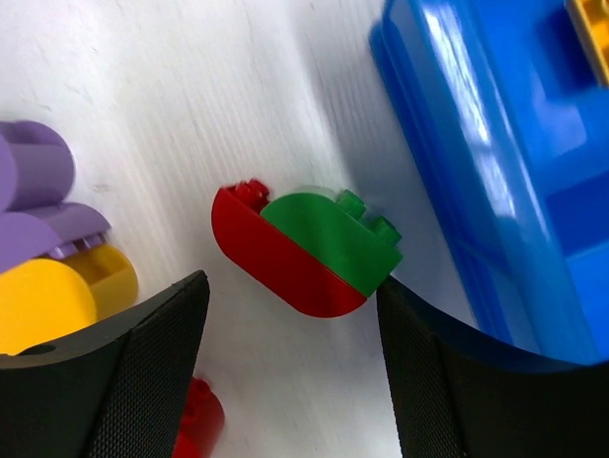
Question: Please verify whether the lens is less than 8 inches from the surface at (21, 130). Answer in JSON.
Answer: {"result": true}

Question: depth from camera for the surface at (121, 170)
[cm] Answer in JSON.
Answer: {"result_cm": 16.7}

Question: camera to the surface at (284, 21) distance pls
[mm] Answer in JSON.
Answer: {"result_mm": 151}

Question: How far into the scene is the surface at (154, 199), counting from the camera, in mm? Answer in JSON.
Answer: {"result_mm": 168}

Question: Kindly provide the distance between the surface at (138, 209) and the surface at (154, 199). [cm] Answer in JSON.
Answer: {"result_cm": 0.9}

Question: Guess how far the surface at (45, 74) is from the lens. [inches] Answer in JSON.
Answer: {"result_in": 6.4}

